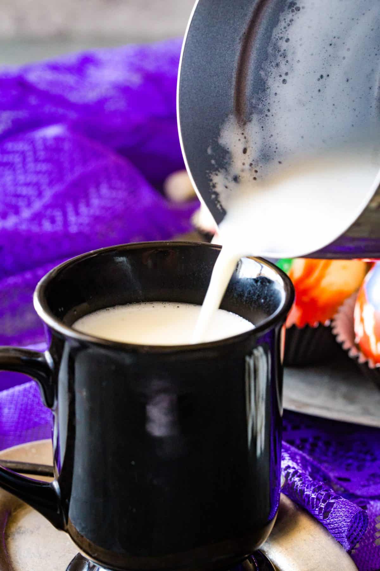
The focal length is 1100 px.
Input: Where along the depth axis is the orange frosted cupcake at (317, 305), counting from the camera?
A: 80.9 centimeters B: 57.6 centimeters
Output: B
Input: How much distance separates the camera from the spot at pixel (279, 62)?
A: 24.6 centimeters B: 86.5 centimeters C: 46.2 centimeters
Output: C
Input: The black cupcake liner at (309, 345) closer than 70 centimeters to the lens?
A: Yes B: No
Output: A
